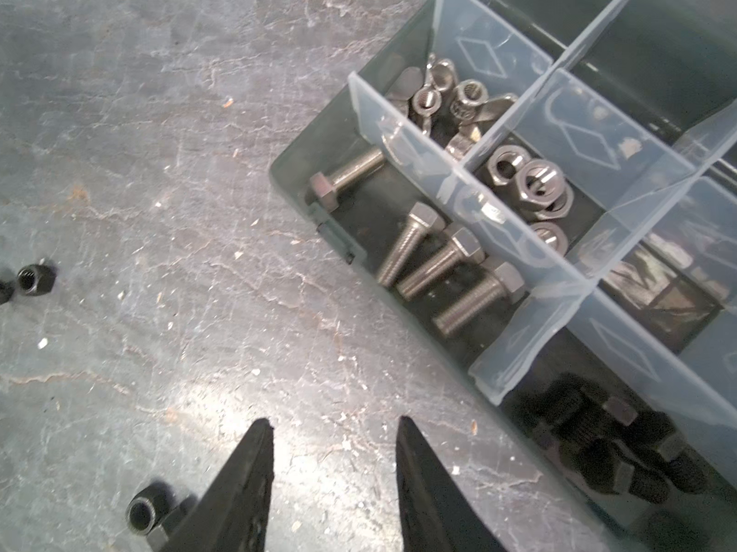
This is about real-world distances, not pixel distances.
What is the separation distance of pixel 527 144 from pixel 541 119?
0.025 metres

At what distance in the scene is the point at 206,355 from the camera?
20.4cm

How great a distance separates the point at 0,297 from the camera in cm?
20.6

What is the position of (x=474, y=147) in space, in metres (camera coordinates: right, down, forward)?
(0.048, -0.057, 0.149)

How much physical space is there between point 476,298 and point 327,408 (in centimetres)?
11.0

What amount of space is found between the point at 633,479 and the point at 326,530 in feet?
0.533

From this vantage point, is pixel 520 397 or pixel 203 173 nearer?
pixel 520 397

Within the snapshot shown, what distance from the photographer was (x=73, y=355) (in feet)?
0.685

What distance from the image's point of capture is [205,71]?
8.95 inches

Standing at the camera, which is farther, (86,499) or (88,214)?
(88,214)

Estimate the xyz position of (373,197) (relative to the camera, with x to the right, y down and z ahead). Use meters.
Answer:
(0.002, -0.050, 0.207)

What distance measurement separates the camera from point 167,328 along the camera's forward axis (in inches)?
8.16

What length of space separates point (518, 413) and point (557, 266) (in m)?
0.087

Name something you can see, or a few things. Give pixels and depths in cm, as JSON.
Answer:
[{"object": "open containers", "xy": [517, 344], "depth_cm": 15.7}]

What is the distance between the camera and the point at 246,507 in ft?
0.230

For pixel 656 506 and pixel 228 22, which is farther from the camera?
pixel 228 22

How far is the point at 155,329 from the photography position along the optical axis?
0.681 ft

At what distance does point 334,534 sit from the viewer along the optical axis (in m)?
0.189
